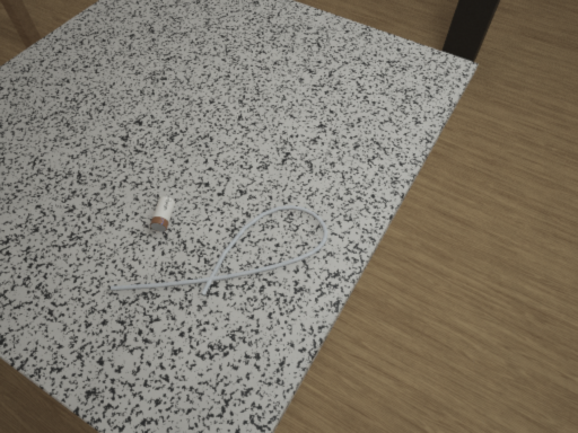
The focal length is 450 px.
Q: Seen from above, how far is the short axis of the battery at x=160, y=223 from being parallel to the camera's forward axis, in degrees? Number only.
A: 83
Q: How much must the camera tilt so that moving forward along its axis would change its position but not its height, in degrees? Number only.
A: 56
